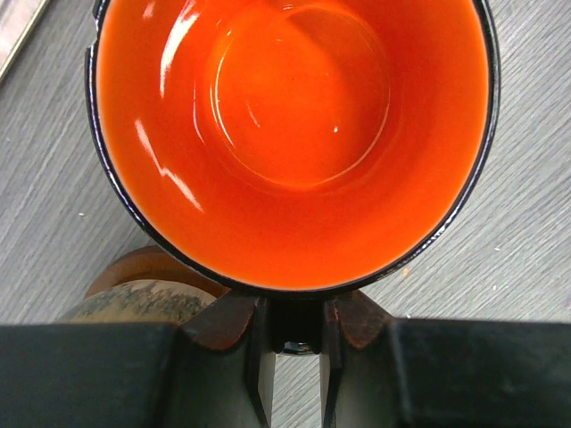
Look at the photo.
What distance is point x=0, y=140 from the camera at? ~7.8in
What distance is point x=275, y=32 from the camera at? ~5.2in
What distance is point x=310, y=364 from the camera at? ~9.2in
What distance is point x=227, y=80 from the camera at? ~5.3in
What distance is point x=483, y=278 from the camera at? ~8.1in
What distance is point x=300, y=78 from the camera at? ~5.3in
